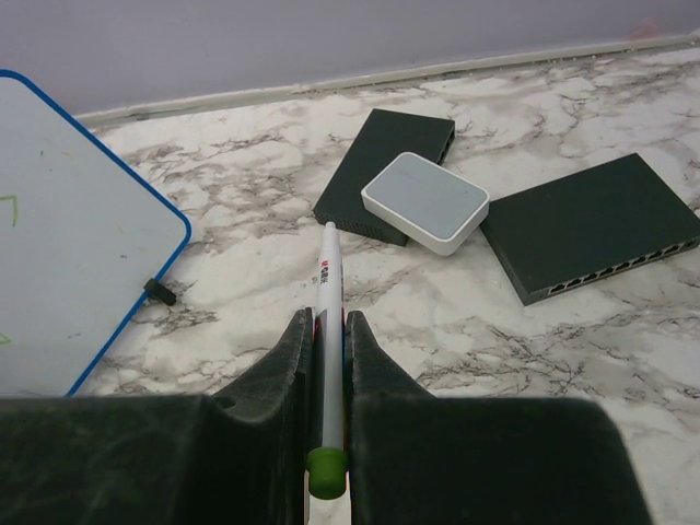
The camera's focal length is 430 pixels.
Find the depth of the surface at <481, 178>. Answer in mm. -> It's 452 mm away.
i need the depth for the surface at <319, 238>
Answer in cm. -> Depth: 45.1 cm.
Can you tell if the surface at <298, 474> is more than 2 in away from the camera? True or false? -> True.
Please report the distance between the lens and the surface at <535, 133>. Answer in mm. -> That's 470 mm.
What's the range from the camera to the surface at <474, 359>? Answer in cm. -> About 35.5 cm.
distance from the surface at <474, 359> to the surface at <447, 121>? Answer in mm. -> That's roughly 263 mm.
